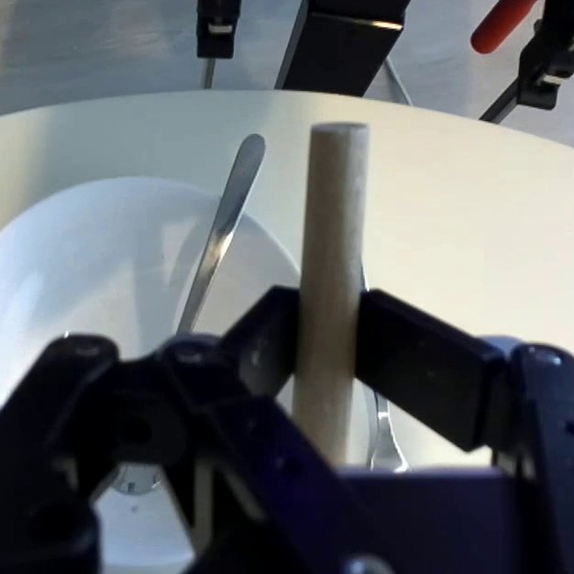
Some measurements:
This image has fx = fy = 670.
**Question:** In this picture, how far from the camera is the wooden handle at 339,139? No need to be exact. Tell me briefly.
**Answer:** It's roughly 0.14 metres from the lens.

